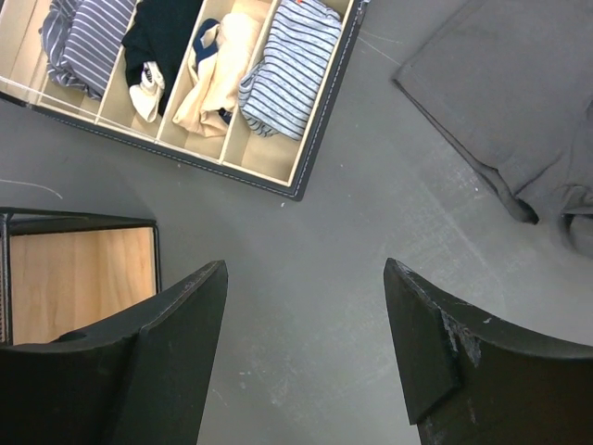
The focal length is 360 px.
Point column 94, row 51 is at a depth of 293 mm.
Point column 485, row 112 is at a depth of 312 mm.
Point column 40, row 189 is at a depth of 360 mm.
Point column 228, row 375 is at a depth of 330 mm.
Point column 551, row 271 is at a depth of 299 mm.
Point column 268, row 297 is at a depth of 328 mm.
